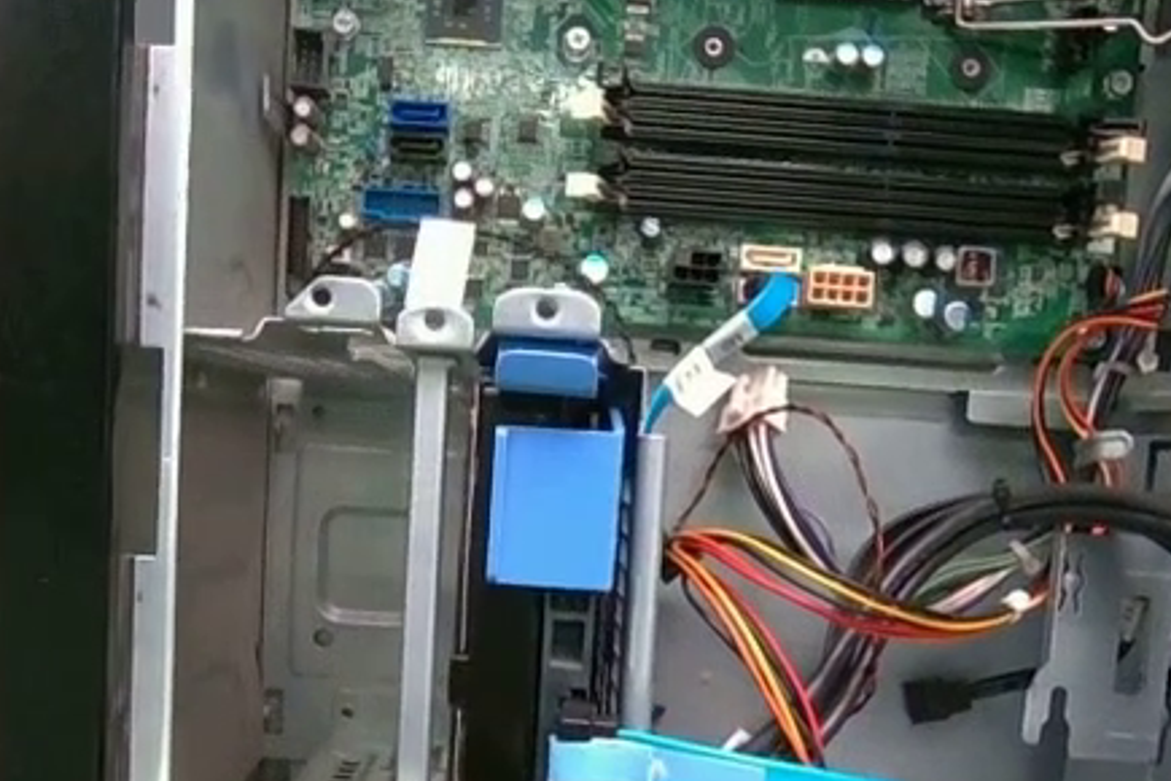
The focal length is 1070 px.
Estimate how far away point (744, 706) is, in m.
0.334
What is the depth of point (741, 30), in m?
0.302
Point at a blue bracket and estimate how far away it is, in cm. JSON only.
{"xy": [687, 774], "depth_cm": 16.6}
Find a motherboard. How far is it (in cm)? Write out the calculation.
Location: (687, 87)
Opposite edges: (289, 73), (1128, 126)
Size in the image = sqrt((1128 - 289)**2 + (126 - 73)**2) = 841 px
Actual size ~ 23.6 cm
Depth = focal length * actual size / size in the image = 1070 * 23.6 / 841 = 30.0 cm
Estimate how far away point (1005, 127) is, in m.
0.300
